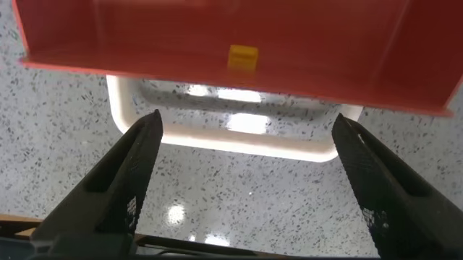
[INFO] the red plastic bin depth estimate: 0.134 metres
